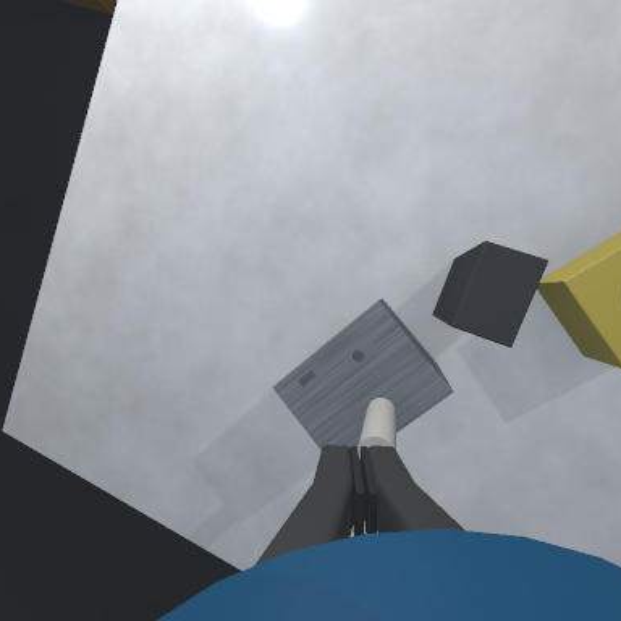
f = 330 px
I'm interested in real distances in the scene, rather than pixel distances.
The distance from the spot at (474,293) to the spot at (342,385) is 0.085 m.
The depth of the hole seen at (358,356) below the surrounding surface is 0.004 m.
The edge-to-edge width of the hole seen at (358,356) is 0.007 m.
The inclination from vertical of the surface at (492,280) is 90 deg.
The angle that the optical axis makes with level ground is 75 deg.
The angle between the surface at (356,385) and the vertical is 90 deg.
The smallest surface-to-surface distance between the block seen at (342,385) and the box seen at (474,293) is 0.020 m.
